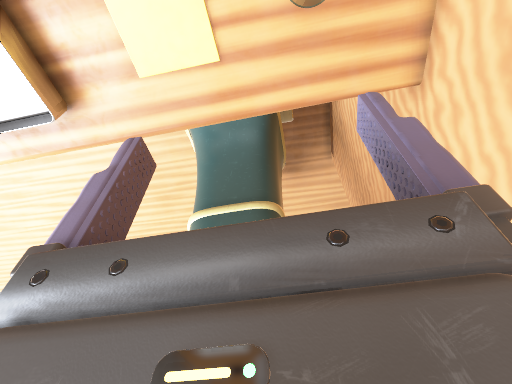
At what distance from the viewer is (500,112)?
0.993ft

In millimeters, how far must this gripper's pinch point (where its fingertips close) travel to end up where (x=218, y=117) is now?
357

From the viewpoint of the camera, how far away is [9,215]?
1.715 meters

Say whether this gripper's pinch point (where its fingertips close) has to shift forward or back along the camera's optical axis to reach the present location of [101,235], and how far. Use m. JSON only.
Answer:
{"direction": "back", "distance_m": 0.043}

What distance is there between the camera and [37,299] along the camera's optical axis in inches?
2.51

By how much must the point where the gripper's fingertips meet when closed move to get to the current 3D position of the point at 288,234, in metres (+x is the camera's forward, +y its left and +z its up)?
(-0.086, -0.011, -0.041)

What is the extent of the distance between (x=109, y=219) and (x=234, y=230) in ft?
0.227

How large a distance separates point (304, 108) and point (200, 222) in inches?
31.25

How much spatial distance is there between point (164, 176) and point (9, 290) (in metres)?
1.536

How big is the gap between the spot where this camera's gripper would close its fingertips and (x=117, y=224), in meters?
0.077

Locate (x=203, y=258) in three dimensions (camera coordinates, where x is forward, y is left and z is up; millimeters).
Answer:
(63, 12, -15)

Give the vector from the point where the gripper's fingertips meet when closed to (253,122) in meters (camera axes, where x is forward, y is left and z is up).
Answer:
(0.804, 0.005, 0.203)

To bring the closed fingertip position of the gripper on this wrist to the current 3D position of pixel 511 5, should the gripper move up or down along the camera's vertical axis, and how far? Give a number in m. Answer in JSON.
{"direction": "up", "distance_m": 0.146}

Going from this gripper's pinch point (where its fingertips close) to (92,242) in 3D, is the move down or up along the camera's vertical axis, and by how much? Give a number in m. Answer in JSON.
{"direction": "down", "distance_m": 0.049}

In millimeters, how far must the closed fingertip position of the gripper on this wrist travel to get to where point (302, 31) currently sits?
328

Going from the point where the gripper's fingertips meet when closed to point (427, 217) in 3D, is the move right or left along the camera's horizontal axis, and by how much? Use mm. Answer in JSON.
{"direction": "right", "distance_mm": 40}

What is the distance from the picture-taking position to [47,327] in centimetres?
5.8

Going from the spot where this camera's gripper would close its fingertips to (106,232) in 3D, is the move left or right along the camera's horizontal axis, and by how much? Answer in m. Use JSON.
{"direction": "left", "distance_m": 0.054}

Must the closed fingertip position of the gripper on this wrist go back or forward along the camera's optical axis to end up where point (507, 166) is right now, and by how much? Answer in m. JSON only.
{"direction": "forward", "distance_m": 0.155}

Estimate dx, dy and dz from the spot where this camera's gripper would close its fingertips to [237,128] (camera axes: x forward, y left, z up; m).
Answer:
(0.805, 0.058, 0.183)
